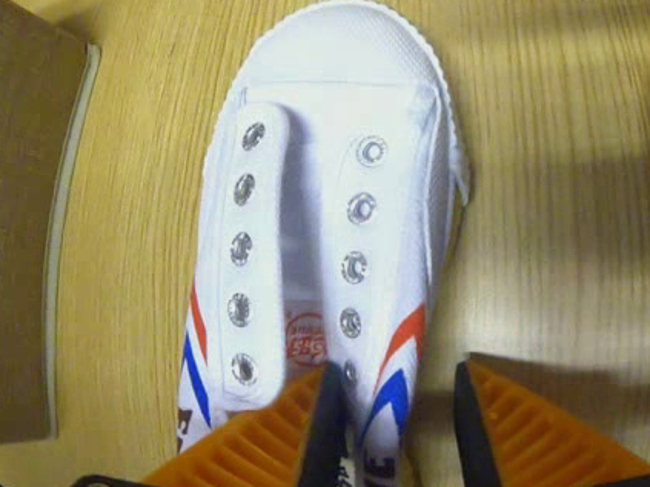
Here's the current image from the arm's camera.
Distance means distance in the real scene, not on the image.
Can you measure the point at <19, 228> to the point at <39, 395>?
About 4.2 inches, straight-line.
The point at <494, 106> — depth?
The camera is 6.6 inches from the point at <494, 106>.
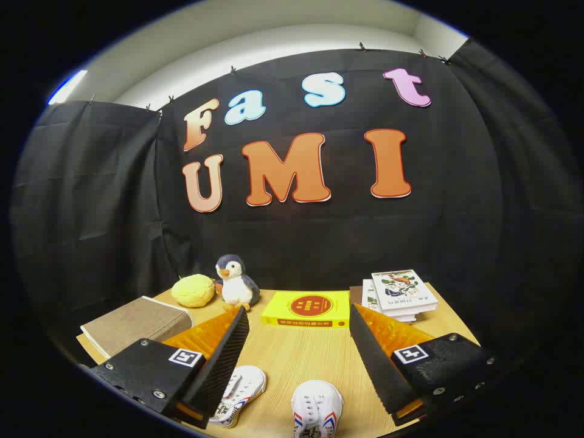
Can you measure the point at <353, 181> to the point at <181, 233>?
About 38.6 inches, straight-line.
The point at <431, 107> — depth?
The camera is 22.1 inches from the point at <431, 107>.
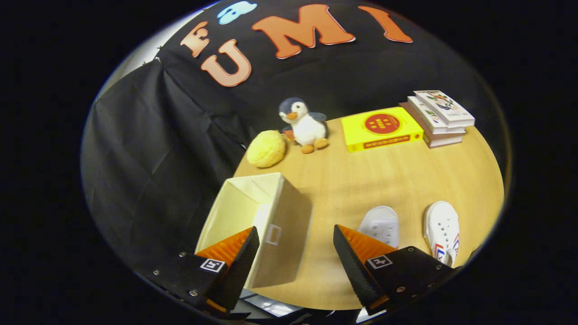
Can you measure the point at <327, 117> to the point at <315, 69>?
About 11.6 inches, straight-line.
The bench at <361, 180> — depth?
The camera is 14.5 inches from the bench at <361, 180>.
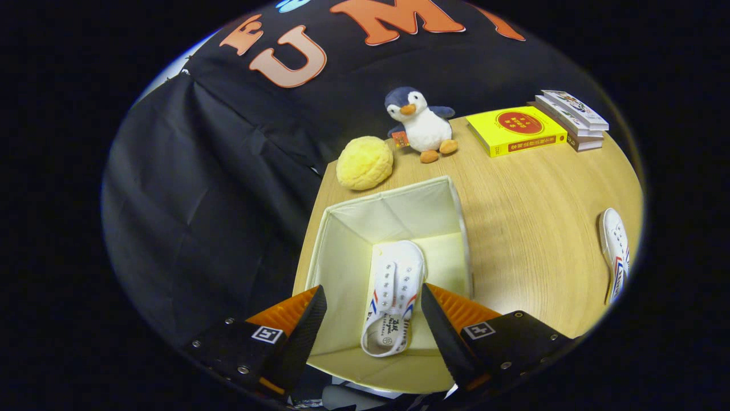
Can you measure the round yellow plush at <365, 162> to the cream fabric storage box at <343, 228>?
About 8.3 inches, straight-line.
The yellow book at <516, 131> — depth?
The camera is 12.4 inches from the yellow book at <516, 131>.
